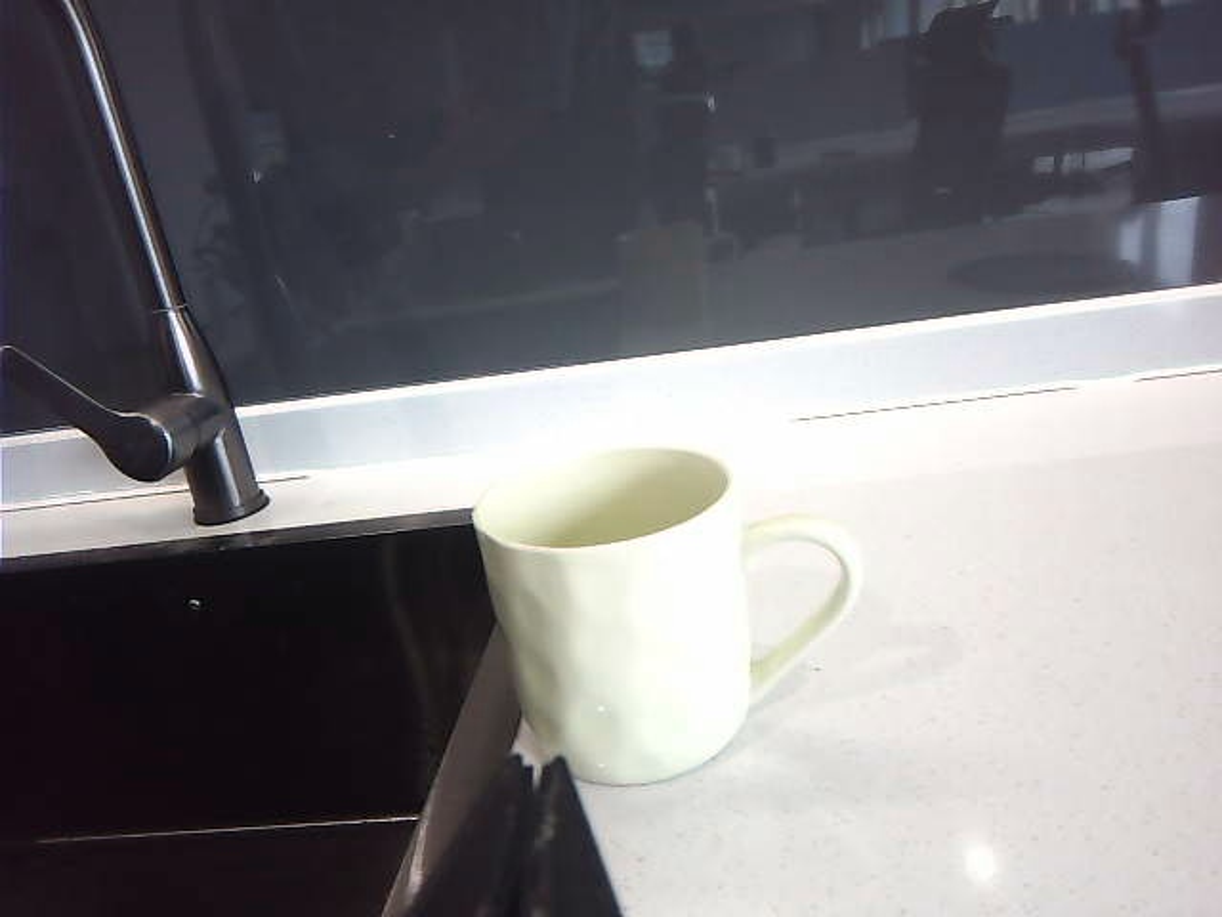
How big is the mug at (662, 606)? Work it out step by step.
True size ≈ 11.5 cm
Edges: (511, 648), (857, 553)
Size in pixels = sqrt((857 - 511)^2 + (648 - 553)^2) = 359 px
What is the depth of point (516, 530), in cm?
30.6
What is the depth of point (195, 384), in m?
0.56
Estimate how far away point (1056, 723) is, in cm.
28.8
